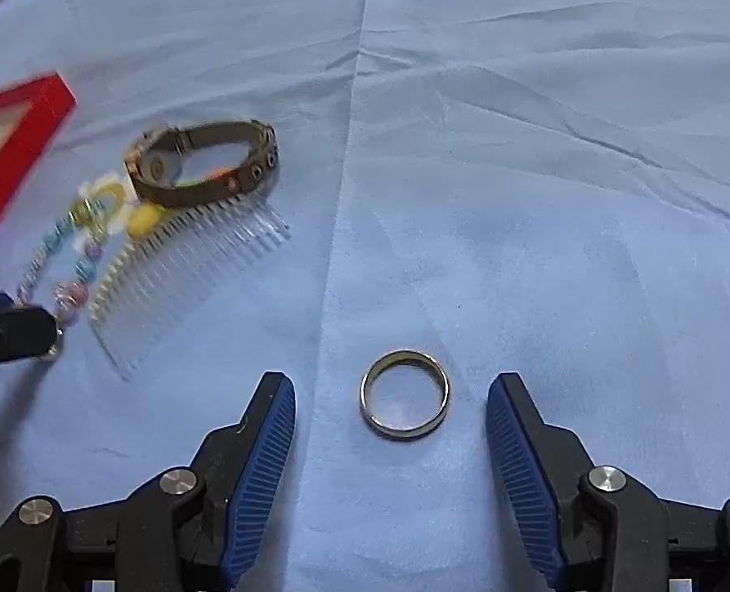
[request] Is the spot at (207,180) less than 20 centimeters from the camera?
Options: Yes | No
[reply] Yes
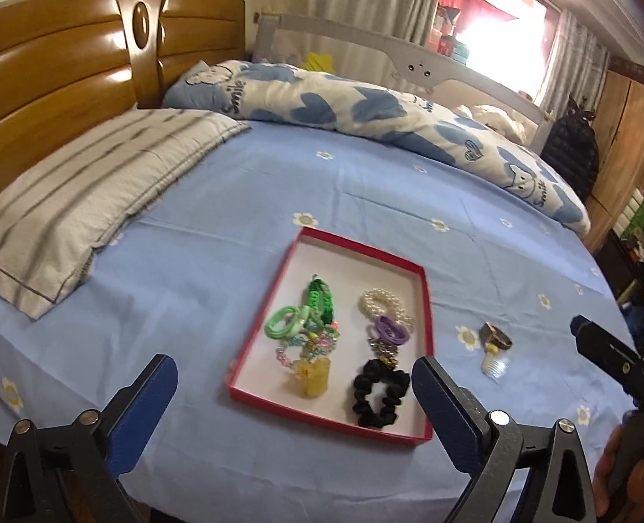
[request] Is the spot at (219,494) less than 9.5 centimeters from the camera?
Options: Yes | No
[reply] No
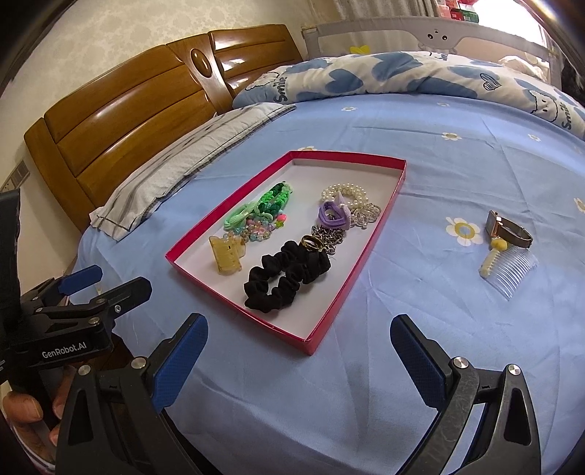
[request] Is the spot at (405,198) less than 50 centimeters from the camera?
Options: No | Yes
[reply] Yes
